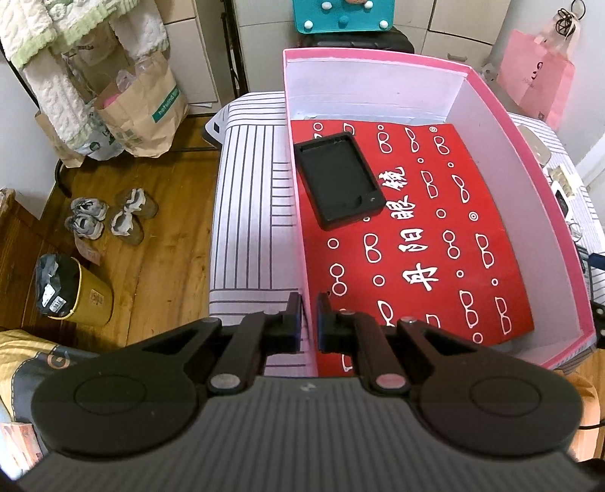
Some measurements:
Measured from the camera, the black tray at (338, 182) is 0.257 meters away.
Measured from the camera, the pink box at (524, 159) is 0.189 meters away.
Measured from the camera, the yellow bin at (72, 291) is 0.623 meters away.
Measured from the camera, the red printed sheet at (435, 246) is 0.230 meters away.
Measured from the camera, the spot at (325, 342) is 0.089 meters away.
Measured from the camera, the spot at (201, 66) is 0.968 meters away.
